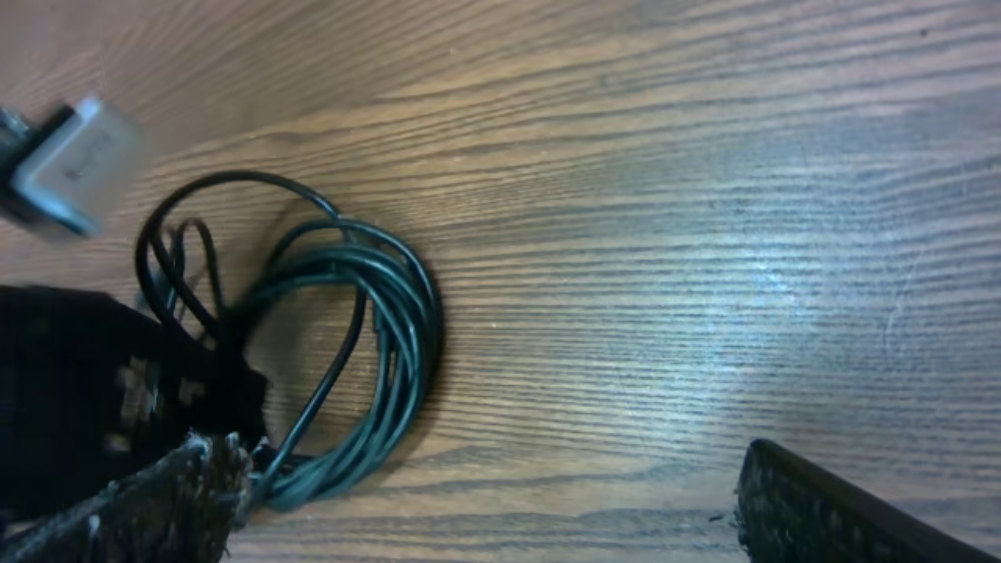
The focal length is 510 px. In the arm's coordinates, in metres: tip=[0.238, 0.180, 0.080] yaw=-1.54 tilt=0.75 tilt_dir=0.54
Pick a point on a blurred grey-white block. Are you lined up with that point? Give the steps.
Blurred grey-white block: at (71, 163)
Where the gripper would land if it went straight down: (607, 430)
Gap right in the image ≈ -0.140 m
Gap up in the image ≈ 0.081 m
Image right, in the arm's axes = (cos(yaw), sin(yaw)) = (cos(-1.54), sin(-1.54)) = (0.031, -1.000)
Image up, in the arm's axes = (-sin(yaw), cos(yaw)) = (1.000, 0.031)
Move = gap right × image right + gap up × image up = -0.140 × (0.031, -1.000) + 0.081 × (1.000, 0.031) = (0.077, 0.143) m
Goal = tip + move = (0.238, 0.180) + (0.077, 0.143) = (0.315, 0.323) m
Length of the move = √(0.077² + 0.143²) = 0.162 m
Lined up (within 0.02 m)? 0.162 ≥ 0.02, so no
